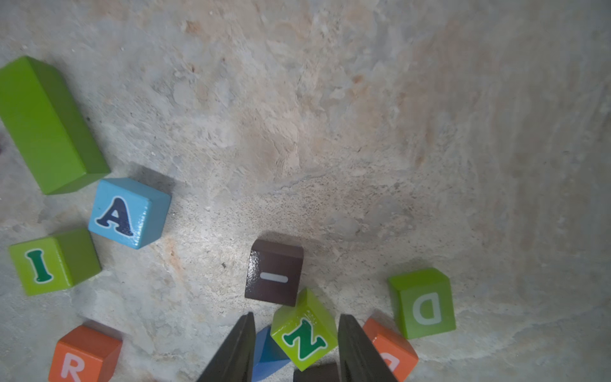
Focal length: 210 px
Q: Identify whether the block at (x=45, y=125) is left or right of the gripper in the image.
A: Left
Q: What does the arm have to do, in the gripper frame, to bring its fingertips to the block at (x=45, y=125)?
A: 13.5 cm to the left, 7.1 cm up, 5.5 cm forward
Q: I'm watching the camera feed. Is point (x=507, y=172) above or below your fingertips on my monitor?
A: Above
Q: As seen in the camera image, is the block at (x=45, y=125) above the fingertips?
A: Yes
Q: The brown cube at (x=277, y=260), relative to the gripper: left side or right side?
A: Left
